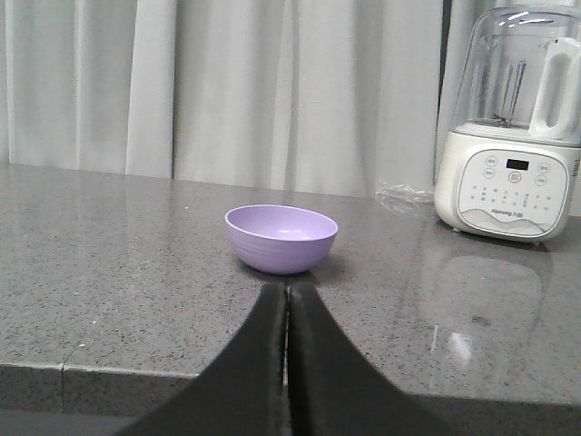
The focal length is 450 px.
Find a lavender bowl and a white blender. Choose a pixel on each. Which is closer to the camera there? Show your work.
Lavender bowl: pixel (269, 240), depth ≈ 46.8 cm
White blender: pixel (509, 168), depth ≈ 69.4 cm
Comparison: 46.8 < 69.4
Closer to the camera: lavender bowl
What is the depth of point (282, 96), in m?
0.935
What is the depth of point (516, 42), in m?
0.748
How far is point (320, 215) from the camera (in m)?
0.571
